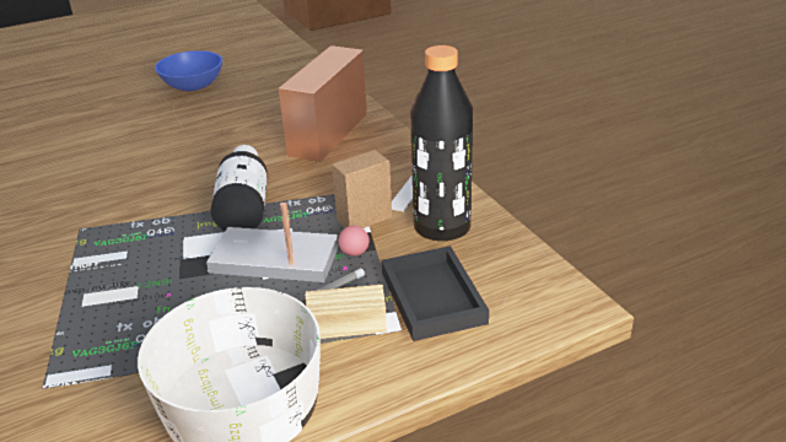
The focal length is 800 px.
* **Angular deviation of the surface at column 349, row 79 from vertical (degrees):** 0
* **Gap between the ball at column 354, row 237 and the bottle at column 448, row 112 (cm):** 5.8
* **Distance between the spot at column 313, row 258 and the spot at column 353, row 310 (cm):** 10.9
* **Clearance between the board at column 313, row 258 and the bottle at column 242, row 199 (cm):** 0.6
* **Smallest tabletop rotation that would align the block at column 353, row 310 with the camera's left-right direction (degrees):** 6
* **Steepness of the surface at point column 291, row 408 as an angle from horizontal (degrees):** 83
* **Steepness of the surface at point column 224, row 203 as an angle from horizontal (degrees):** 90
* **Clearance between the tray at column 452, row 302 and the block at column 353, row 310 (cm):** 1.3
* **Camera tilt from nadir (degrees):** 56
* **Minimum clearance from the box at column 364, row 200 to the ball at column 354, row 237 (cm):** 2.0
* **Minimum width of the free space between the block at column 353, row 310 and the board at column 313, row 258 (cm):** 4.9
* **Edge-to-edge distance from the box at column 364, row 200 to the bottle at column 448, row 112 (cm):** 2.5
